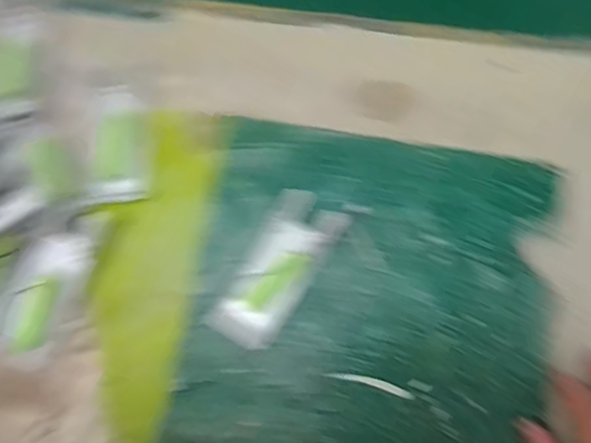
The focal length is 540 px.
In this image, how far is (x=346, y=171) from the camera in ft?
1.273

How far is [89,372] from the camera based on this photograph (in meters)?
0.382

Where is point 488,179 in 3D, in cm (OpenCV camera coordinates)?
(13.9, -3.0, 37.5)

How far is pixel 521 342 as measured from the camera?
35.2 centimetres

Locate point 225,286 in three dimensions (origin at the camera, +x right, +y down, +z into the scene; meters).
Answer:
(-0.047, 0.045, 0.379)

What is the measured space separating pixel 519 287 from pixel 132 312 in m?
0.266

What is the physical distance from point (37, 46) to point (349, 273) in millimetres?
291

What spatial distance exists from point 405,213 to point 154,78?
0.215m

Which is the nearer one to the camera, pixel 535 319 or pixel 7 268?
pixel 535 319

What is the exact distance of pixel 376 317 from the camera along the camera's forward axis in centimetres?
36.7

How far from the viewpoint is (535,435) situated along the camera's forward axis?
332mm

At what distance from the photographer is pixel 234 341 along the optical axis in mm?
372

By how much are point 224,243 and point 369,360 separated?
12.8 cm

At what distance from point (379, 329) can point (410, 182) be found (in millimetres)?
106

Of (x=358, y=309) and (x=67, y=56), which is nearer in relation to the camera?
(x=358, y=309)

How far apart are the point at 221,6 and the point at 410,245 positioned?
0.235 metres

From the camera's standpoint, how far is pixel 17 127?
1.357ft

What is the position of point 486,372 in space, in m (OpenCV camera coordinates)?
(0.128, 0.101, 0.352)

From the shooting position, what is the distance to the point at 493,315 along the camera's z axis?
14.17 inches

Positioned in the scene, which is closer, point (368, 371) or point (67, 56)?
point (368, 371)

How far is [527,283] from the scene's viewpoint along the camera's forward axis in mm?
359
